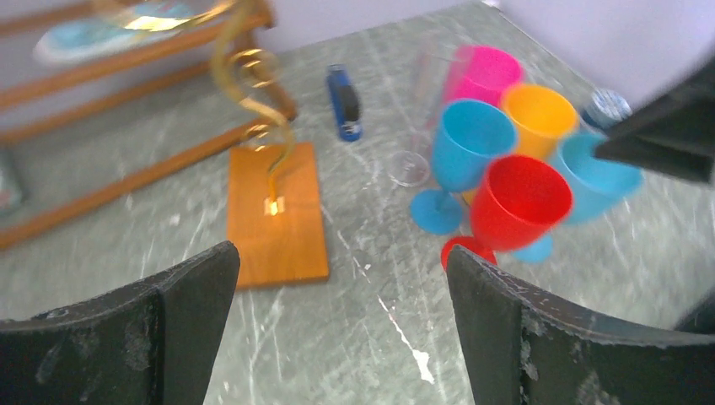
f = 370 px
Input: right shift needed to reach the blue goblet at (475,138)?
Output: Yep
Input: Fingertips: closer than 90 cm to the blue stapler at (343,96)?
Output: Yep
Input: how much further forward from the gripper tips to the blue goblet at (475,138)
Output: Approx. 25.3 cm
